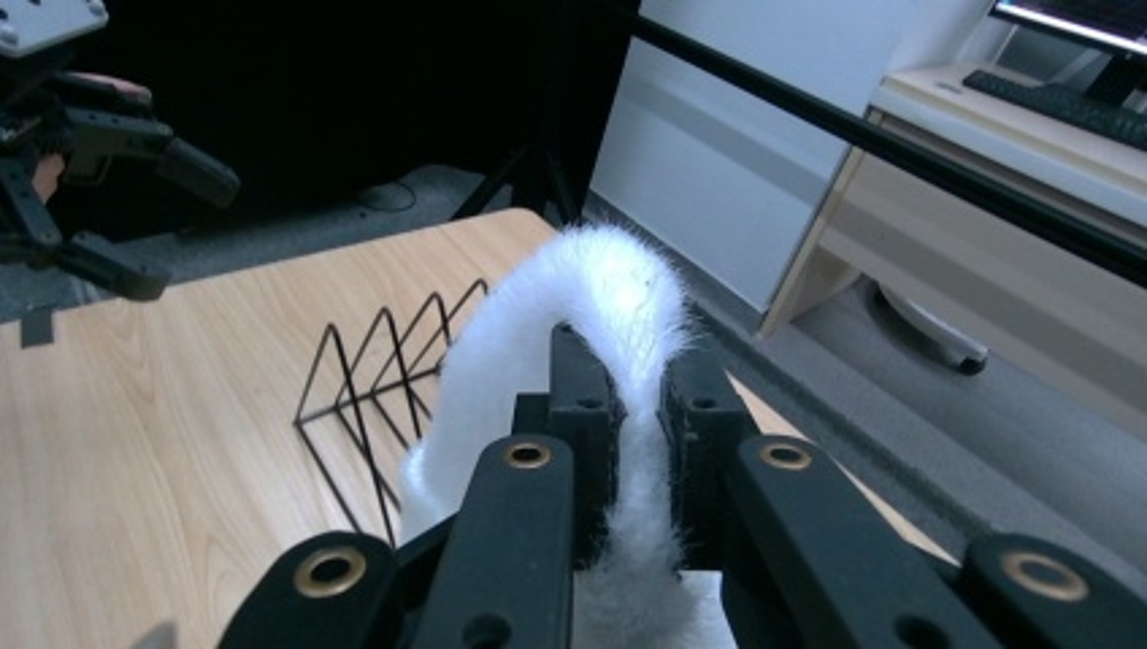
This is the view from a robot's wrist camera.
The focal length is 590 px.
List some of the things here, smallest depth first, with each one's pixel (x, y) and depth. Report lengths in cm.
wooden desk: [155, 463]; 41.9 cm
black wire rack: [355, 417]; 48.5 cm
wooden desk: [1056, 315]; 116.5 cm
black keyboard: [1053, 101]; 124.6 cm
black tripod: [588, 50]; 144.8 cm

